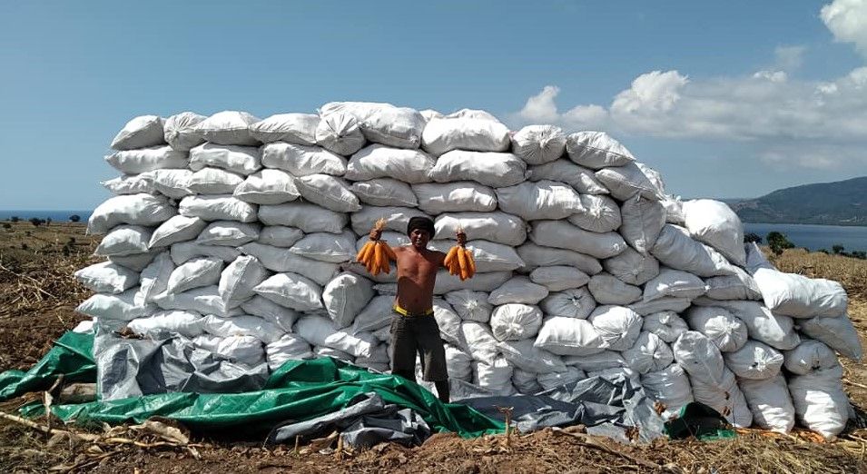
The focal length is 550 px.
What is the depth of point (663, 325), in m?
4.383
